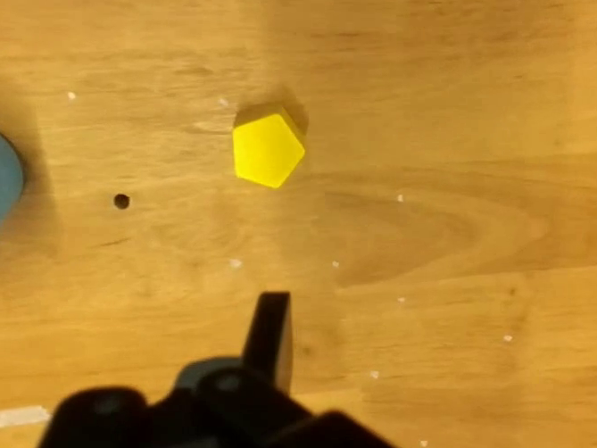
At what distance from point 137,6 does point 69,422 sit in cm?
30.3

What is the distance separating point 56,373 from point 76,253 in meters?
0.083

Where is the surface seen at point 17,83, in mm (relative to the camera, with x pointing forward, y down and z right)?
(376, -76, -151)

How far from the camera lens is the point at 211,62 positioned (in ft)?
1.221

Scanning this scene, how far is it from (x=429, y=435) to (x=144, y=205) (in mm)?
245

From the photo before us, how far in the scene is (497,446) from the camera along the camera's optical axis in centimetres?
44.6

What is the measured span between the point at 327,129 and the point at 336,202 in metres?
0.043

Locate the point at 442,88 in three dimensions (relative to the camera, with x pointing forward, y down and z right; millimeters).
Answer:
(376, -78, 83)

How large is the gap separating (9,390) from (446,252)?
0.291 meters

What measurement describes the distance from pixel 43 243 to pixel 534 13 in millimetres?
312

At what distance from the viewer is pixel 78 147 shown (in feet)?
1.265

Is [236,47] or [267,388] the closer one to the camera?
[267,388]

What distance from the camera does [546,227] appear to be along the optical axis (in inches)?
15.71

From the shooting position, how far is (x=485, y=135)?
383 millimetres

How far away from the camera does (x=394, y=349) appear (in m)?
0.422

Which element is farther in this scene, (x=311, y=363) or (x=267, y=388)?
(x=311, y=363)

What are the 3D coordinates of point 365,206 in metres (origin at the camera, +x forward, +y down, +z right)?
(0.395, -0.010, 0.041)

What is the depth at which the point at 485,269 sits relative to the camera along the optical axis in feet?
1.334

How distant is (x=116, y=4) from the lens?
36.4 cm

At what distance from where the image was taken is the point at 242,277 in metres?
0.407
